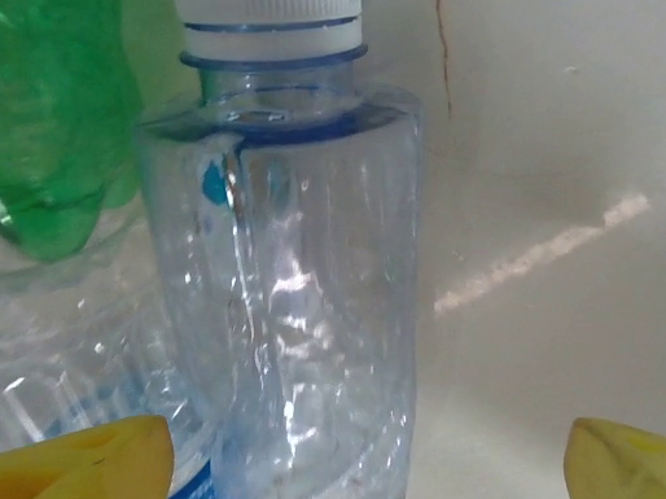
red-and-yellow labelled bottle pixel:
can't see any red-and-yellow labelled bottle
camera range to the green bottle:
4 inches
